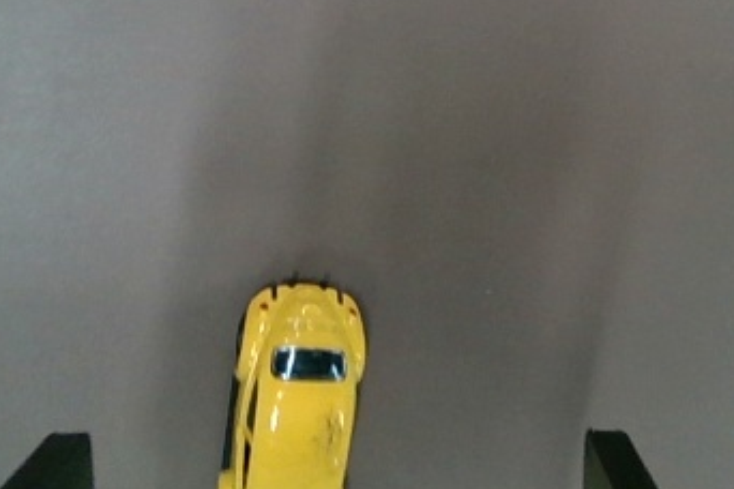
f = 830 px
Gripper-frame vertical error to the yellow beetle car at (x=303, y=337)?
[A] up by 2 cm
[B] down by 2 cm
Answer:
[B]
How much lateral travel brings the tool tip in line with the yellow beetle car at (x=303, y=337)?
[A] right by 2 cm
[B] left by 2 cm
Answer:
[B]
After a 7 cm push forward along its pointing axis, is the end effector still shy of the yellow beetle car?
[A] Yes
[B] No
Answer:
[A]
